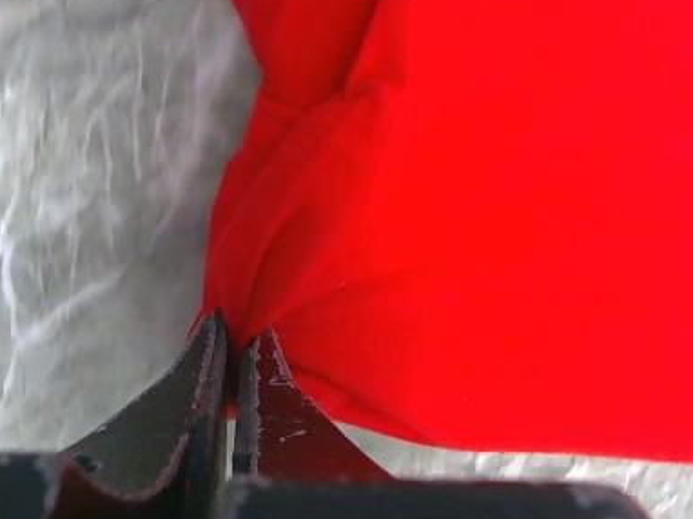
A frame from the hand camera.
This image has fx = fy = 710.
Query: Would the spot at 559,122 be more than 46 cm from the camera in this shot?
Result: No.
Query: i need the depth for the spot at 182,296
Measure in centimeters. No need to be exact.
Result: 17 cm.
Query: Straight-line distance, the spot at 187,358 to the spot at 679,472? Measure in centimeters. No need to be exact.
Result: 23 cm.
